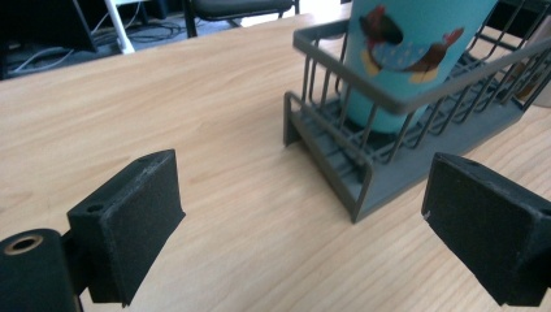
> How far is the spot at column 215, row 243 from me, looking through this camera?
Approximately 18.9cm
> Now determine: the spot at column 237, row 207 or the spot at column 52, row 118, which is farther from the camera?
The spot at column 52, row 118
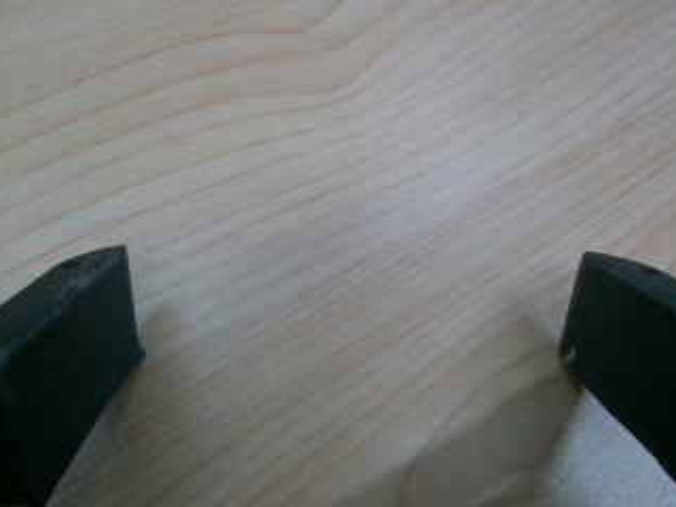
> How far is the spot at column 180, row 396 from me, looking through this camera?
Approximately 9.1cm
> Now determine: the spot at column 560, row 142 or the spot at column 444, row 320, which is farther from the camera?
The spot at column 560, row 142
